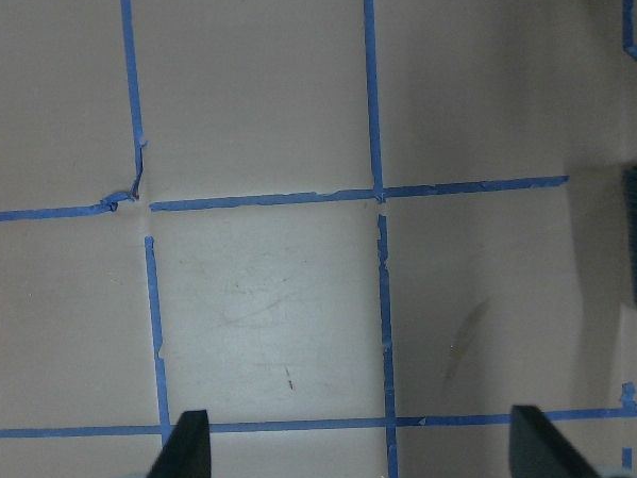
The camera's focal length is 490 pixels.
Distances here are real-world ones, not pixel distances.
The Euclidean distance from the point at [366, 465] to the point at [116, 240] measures 0.355 m.
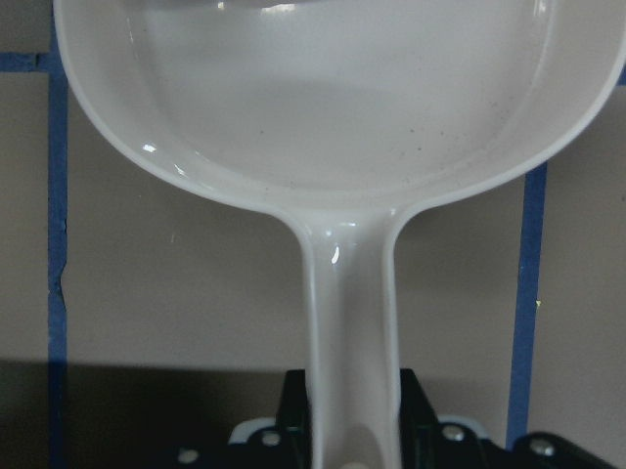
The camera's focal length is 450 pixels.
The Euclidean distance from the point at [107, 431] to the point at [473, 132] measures 0.237 m.
